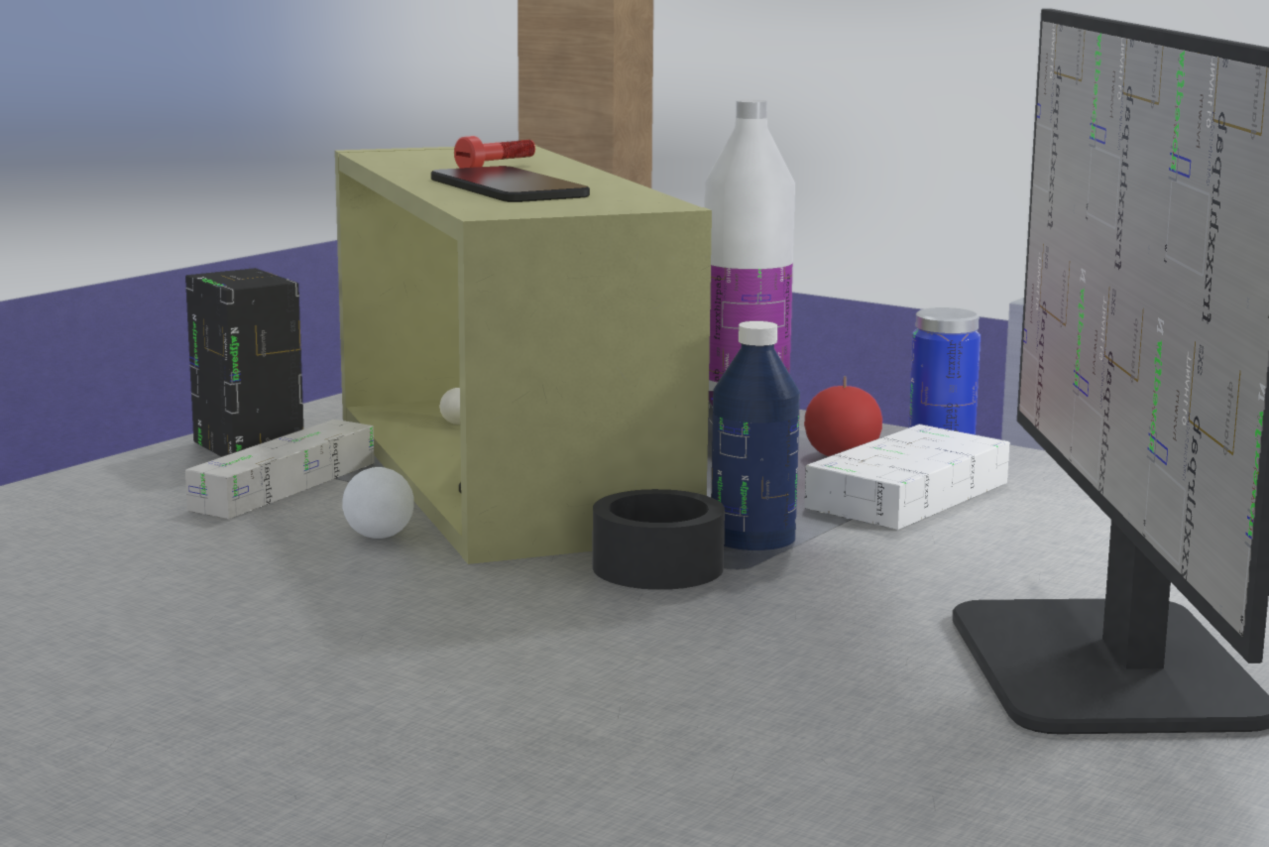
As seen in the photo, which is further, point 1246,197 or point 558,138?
point 558,138

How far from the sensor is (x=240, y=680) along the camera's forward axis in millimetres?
1268

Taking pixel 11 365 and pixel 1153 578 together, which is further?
pixel 11 365

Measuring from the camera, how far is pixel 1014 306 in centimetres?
465.5

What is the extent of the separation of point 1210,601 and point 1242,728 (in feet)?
0.502

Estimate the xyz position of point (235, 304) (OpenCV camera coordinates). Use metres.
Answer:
(-0.354, -0.105, 1.732)

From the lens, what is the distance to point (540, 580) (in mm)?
1464

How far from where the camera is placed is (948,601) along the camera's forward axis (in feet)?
4.682

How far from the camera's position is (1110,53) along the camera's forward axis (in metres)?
1.268

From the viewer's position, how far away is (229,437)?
1764mm

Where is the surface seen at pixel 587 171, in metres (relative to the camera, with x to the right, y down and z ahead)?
(-0.042, -0.223, 1.725)

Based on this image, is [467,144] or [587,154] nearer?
[467,144]

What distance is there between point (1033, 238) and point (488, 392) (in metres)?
0.426

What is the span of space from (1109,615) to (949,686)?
0.423ft

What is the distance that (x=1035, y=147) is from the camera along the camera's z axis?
57.48 inches

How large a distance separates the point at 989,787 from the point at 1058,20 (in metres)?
0.577

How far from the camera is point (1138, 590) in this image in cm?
126.1
